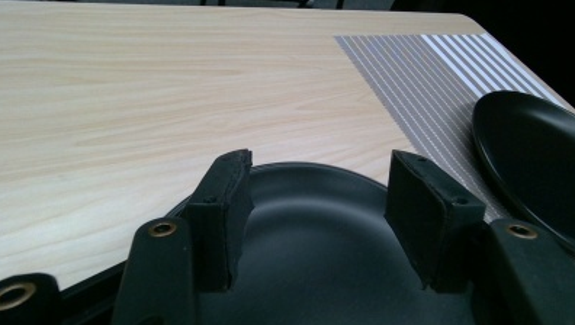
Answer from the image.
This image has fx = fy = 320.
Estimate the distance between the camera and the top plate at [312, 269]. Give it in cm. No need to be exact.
20 cm.

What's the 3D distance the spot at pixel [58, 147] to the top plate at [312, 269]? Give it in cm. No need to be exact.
19 cm.

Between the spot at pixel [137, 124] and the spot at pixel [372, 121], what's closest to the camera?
The spot at pixel [137, 124].

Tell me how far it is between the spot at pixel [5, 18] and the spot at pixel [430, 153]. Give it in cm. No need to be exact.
40 cm.

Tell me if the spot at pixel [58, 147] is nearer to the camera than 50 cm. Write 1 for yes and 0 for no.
1

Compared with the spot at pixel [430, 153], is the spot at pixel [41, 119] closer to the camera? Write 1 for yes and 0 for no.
1

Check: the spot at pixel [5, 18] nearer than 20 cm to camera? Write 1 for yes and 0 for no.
0

